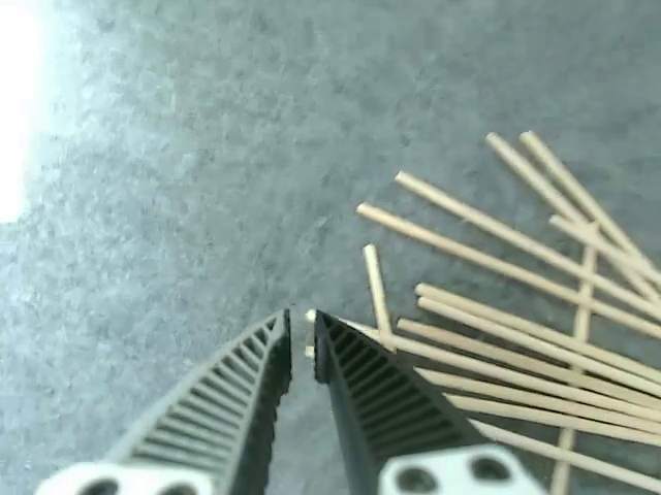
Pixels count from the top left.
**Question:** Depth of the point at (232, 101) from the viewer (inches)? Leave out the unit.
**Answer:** 10.8

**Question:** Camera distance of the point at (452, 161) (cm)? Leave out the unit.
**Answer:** 27.0

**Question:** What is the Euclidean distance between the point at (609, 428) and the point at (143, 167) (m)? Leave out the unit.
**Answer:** 0.273

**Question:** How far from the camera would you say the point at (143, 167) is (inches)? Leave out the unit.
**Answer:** 10.1

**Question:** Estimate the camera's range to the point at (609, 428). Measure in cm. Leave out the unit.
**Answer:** 22.4

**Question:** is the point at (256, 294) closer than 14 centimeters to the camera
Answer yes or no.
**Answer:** No

